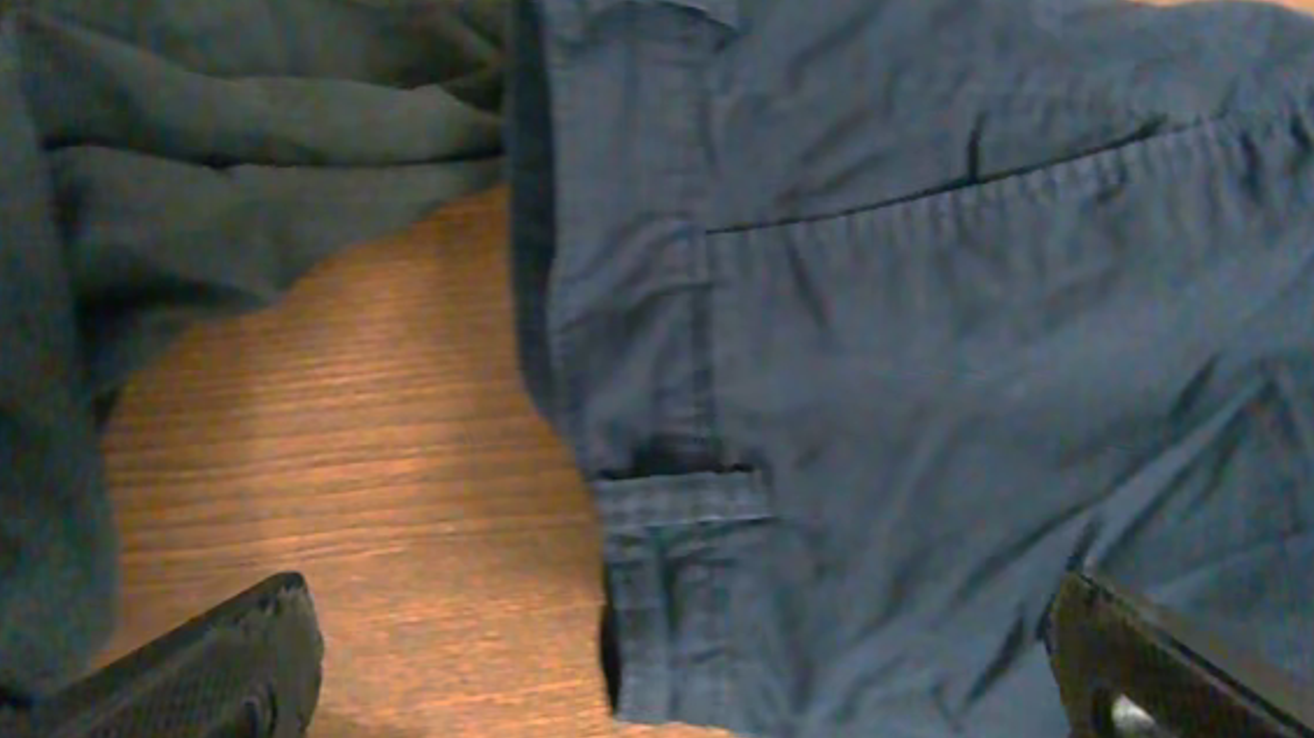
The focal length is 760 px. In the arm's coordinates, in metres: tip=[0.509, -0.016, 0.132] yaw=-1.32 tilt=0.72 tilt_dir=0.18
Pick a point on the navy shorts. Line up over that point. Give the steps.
Navy shorts: pixel (991, 322)
Spot straight below the gripper: (661, 580)
Gap right in the picture ~ 0.091 m
Gap up in the picture ~ 0.070 m
Picture right, in the arm's axes = (cos(yaw), sin(yaw)) = (cos(-1.32), sin(-1.32)) = (0.248, -0.969)
Picture up, in the arm's axes = (-sin(yaw), cos(yaw)) = (0.969, 0.248)
Move = gap right * picture right + gap up * picture up = 0.091 * (0.248, -0.969) + 0.070 * (0.969, 0.248) = (0.090, -0.071) m
Goal = tip + move = (0.509, -0.016) + (0.090, -0.071) = (0.599, -0.087) m
Distance to move = sqrt(0.090**2 + (-0.071)**2) = 0.115 m
Lined up before the move (within 0.02 m)? 0.115 >= 0.02, so no
